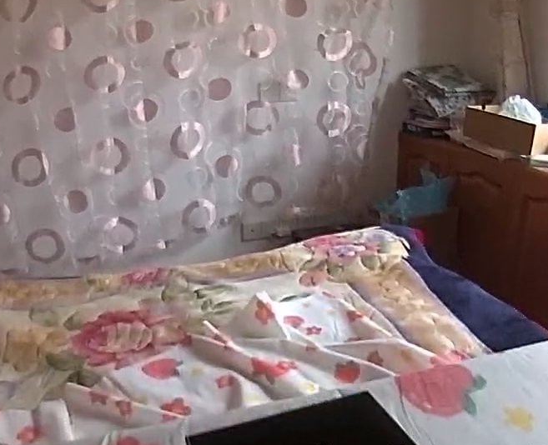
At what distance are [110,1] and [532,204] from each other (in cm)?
171.0

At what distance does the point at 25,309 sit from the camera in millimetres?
1158

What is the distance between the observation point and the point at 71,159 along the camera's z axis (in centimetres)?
189.9

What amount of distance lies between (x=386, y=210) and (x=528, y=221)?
561 mm

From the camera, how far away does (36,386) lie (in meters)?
0.887

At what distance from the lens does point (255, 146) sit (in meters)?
2.136

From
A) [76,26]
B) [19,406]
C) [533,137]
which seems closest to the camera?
[19,406]

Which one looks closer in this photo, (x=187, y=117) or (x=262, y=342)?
(x=262, y=342)

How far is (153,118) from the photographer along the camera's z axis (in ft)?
6.474

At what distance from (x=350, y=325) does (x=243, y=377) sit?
0.942ft

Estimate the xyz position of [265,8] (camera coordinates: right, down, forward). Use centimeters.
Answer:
(-6.2, -87.7, 197.2)

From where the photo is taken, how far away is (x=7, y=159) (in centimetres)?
180.9

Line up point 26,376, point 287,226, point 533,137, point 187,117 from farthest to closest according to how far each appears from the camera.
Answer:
1. point 287,226
2. point 187,117
3. point 533,137
4. point 26,376

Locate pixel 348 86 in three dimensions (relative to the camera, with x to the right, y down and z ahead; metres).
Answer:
(0.300, -0.598, 2.164)

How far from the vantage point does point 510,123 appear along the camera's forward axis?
171.2cm

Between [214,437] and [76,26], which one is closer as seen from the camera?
[214,437]

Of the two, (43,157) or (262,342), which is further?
(43,157)

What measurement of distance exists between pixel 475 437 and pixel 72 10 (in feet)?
6.410

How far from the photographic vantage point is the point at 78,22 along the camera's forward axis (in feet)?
5.794

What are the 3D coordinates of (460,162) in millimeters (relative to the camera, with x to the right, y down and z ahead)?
(724, -257, 1948)

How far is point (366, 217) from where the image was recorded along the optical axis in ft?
7.495

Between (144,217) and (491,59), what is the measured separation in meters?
1.655

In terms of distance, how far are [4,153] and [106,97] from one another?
44.7 centimetres
